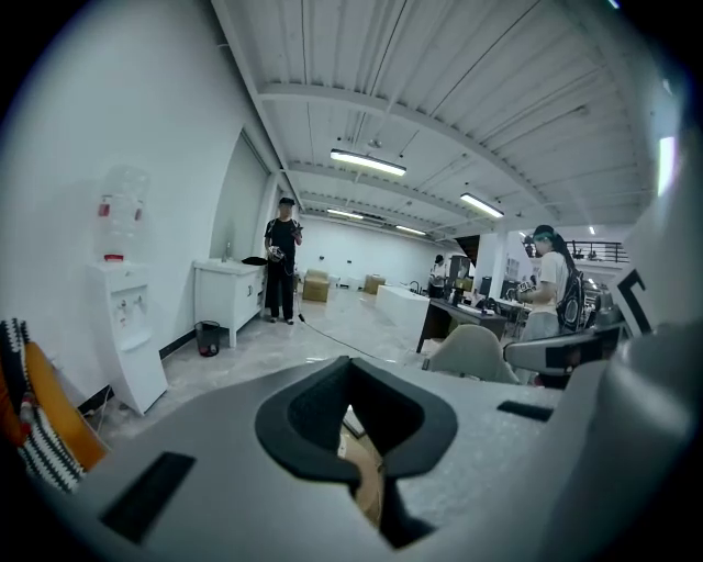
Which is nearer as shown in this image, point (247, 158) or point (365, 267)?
point (247, 158)

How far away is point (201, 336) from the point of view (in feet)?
3.644

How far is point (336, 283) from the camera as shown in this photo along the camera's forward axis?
4768 millimetres

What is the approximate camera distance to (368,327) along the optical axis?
8.928ft

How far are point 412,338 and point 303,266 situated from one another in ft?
11.356

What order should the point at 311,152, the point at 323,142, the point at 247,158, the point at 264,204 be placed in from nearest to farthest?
the point at 247,158
the point at 323,142
the point at 311,152
the point at 264,204

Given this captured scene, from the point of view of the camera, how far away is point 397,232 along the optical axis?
4671mm

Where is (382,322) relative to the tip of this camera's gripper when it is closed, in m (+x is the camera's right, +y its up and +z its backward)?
(0.645, -0.792, -3.012)

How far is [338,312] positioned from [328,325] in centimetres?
77.5

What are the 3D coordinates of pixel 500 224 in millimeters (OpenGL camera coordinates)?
(4149, 1493, -3505)

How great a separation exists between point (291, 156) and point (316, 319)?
10.099ft

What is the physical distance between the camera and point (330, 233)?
4.609 m

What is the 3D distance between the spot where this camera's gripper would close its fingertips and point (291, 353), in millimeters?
1734

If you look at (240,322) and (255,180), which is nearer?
(240,322)

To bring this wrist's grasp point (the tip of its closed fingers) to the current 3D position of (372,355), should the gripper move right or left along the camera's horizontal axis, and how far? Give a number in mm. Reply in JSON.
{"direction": "right", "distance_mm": 272}

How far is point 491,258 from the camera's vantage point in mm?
4029

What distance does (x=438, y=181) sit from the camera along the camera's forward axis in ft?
9.052

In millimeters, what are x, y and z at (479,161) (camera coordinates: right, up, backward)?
(1966, 1767, -1807)

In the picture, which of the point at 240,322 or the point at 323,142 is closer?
the point at 240,322

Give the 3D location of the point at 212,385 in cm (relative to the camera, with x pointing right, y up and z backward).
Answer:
(-98.2, -77.4, -86.7)

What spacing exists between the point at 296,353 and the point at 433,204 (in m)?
4.042

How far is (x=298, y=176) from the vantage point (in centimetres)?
345.6

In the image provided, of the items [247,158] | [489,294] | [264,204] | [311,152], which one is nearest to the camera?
[247,158]

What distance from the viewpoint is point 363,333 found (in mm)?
2463

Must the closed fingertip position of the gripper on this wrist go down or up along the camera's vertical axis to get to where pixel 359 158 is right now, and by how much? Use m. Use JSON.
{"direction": "up", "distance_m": 1.773}

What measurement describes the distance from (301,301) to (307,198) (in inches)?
111.72

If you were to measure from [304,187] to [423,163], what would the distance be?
3.045 m
